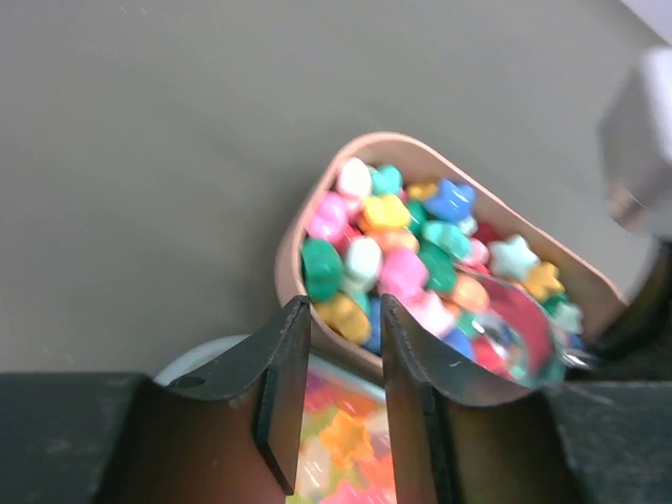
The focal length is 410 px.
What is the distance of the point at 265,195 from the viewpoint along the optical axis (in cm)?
20.0

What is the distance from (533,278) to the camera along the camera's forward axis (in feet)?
0.713

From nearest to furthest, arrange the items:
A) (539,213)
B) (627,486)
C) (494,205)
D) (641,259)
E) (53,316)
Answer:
(627,486), (53,316), (494,205), (539,213), (641,259)

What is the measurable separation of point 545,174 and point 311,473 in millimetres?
242

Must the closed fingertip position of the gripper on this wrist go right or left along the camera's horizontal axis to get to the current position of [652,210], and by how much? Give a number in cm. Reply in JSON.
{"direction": "right", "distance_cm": 6.7}

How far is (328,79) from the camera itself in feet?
0.757

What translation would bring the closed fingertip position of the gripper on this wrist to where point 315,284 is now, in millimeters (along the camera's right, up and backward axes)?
(-11, 7, -10)

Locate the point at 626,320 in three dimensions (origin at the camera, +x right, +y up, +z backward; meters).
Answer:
(0.118, -0.028, -0.168)

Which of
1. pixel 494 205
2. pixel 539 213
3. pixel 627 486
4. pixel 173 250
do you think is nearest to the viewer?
pixel 627 486

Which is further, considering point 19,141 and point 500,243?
point 500,243

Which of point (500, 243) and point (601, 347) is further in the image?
point (500, 243)

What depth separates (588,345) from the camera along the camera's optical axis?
0.192 metres

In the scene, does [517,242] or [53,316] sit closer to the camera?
[53,316]

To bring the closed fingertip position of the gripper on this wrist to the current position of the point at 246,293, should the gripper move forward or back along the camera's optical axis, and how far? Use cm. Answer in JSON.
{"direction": "forward", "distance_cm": 3.6}

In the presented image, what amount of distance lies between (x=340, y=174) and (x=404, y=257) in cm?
4.5

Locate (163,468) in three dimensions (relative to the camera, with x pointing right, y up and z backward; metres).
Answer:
(-0.019, -0.022, -0.042)

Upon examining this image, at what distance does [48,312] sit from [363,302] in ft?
0.398

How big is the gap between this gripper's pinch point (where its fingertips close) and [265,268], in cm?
5.7

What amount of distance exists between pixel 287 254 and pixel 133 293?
6.6 cm

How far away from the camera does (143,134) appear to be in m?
0.184

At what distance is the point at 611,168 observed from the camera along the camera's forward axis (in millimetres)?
103

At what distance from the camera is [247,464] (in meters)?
0.064

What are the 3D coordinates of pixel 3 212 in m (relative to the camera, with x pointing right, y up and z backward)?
(-0.131, 0.016, -0.157)

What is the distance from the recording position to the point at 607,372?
0.577 ft

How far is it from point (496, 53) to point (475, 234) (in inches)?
6.32

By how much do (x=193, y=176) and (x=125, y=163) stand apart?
29 millimetres

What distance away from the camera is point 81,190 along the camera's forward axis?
0.169m
